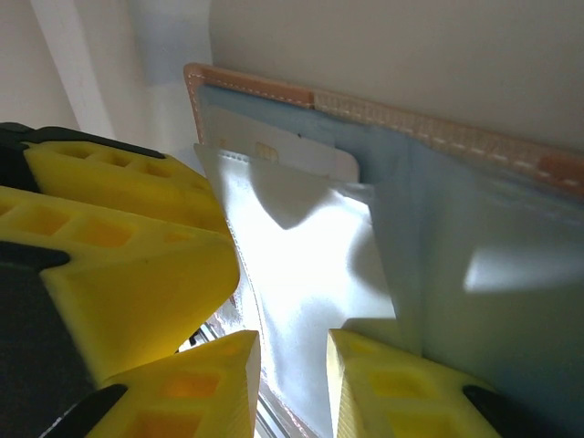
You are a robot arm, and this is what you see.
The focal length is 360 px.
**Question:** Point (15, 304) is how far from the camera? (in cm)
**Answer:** about 6.2 centimetres

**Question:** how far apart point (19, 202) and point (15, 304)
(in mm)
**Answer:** about 25 millimetres

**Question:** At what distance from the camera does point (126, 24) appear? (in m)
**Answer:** about 0.166 metres

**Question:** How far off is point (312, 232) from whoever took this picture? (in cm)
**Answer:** about 7.7 centimetres

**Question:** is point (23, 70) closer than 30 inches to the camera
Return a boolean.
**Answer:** true

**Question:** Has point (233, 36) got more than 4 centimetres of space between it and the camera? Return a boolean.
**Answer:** true

